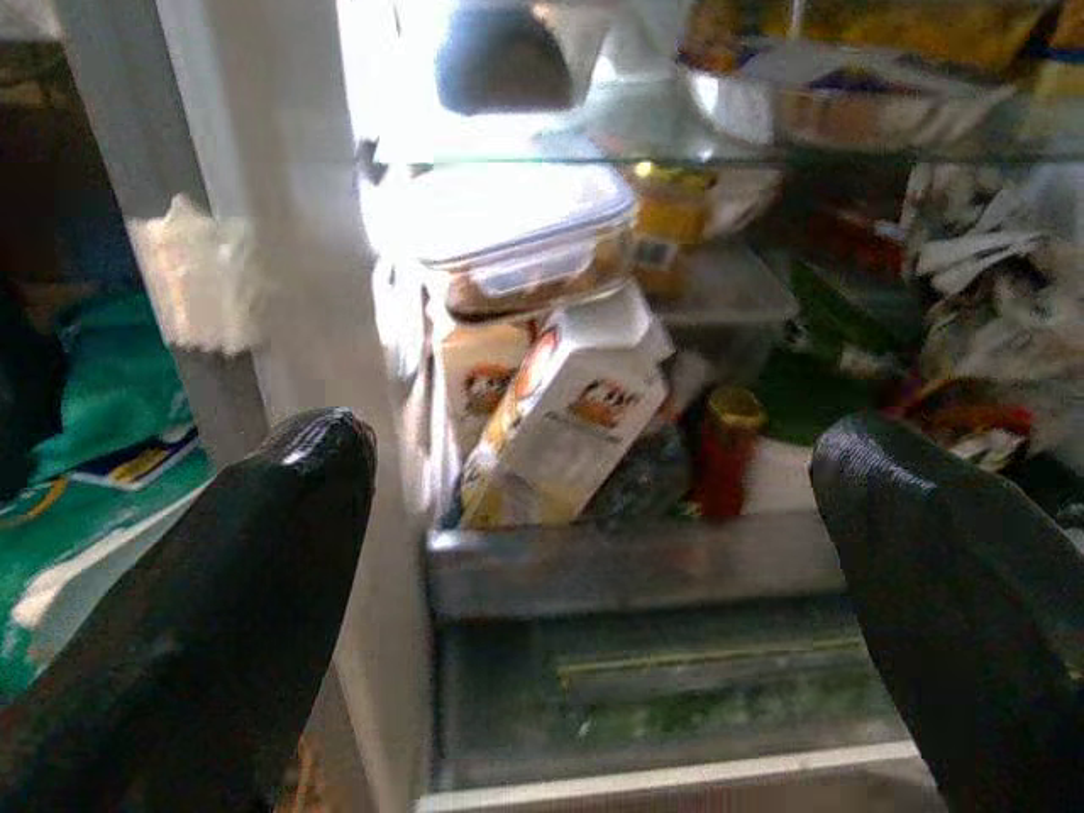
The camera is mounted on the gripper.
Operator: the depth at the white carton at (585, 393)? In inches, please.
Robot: That's 16.0 inches.
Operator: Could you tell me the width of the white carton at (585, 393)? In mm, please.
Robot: About 85 millimeters.
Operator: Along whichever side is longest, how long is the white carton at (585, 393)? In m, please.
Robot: Probably 0.177 meters.
